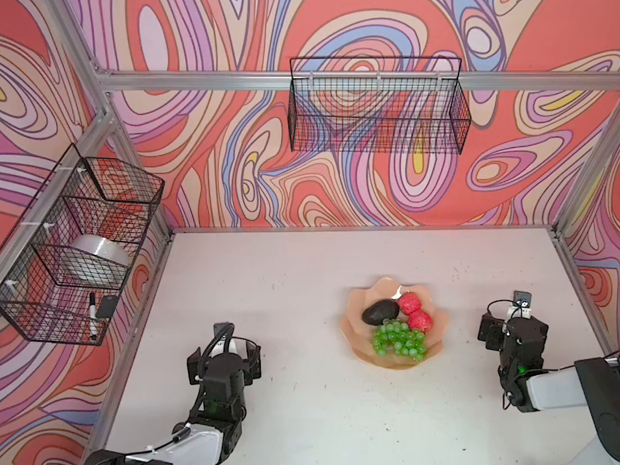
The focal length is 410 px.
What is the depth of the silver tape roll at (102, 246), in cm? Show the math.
Physical size ≈ 10.6 cm
Edge pixels: (74, 237), (131, 256)
Apparent size = √((131 − 74)² + (256 − 237)²) = 60 px
Depth = focal length × physical size / apparent size = 410 × 10.6 / 60 = 72.4 cm
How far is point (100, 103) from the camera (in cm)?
92.9
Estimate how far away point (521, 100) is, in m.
0.992
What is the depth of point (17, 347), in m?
0.710
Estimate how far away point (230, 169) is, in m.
1.123
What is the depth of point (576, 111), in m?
1.013
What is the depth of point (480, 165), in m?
1.133
